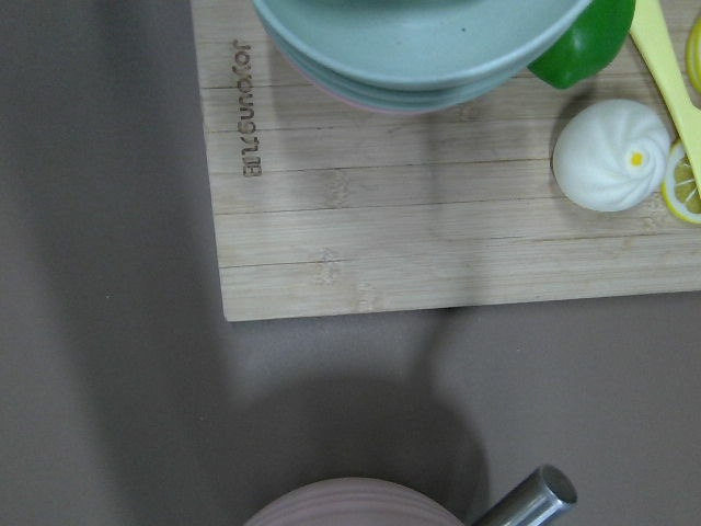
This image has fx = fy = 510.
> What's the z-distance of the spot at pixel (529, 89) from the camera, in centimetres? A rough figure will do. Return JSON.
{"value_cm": 28}
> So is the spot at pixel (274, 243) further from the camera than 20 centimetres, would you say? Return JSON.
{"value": true}
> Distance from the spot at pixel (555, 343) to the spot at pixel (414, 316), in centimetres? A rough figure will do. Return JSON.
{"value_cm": 10}
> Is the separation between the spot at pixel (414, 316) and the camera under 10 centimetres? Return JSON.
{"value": false}
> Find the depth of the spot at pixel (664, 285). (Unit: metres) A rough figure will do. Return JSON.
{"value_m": 0.31}
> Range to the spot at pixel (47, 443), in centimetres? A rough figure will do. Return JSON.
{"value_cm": 32}
